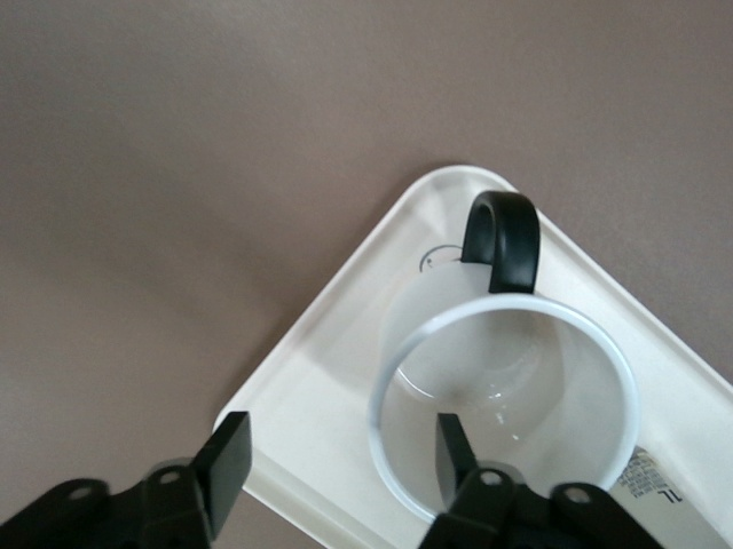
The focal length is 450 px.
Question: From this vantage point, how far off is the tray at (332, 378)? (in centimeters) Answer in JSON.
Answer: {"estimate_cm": 24.2}

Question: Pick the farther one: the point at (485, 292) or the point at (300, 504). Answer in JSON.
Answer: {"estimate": "point at (300, 504)"}

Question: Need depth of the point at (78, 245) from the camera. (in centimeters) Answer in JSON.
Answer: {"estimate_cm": 23.3}

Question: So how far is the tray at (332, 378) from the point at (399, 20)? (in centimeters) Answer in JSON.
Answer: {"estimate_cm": 18.1}

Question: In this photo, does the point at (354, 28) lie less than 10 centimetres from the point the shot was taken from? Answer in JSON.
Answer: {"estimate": false}

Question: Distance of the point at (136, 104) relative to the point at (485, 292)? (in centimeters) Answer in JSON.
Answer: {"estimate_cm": 18.9}

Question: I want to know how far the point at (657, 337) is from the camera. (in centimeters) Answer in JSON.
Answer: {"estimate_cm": 23.4}

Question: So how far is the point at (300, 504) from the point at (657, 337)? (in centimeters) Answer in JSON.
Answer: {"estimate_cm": 22.2}

